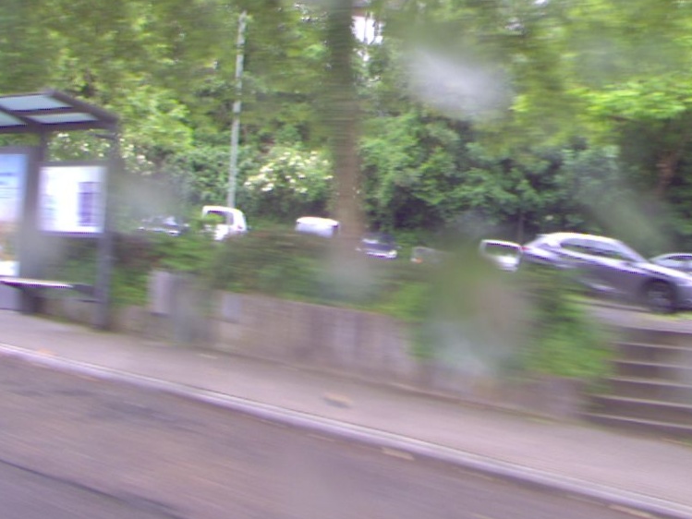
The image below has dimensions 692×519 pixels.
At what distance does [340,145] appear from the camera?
1114cm

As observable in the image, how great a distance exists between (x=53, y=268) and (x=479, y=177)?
2690 cm

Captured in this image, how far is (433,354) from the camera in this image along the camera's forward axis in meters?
9.92

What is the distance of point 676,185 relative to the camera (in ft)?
84.8

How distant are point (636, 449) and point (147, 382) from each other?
15.8 ft

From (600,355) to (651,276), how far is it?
10.2 meters

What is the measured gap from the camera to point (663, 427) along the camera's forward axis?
28.0ft

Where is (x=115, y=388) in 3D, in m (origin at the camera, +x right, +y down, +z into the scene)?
(-2.29, 1.25, 9.24)

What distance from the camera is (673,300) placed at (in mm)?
19041

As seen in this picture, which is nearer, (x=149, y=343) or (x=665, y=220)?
(x=149, y=343)

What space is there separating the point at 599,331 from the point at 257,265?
4.33 meters

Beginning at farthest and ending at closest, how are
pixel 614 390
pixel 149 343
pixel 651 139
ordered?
pixel 651 139
pixel 149 343
pixel 614 390

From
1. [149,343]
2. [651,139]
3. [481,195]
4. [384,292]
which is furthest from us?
[481,195]

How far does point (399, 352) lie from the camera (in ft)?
33.4

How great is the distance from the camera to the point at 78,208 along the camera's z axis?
12980 millimetres

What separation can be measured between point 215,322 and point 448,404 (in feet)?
11.8

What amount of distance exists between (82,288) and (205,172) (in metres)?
29.6

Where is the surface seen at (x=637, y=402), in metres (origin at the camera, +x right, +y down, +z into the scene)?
(2.91, 1.37, 8.95)

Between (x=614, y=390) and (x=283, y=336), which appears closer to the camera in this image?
(x=614, y=390)

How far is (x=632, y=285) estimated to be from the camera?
19.4 meters

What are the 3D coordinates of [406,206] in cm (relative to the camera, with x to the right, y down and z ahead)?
(272, -226, 4022)

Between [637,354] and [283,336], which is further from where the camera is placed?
[283,336]

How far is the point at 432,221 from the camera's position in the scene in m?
40.1
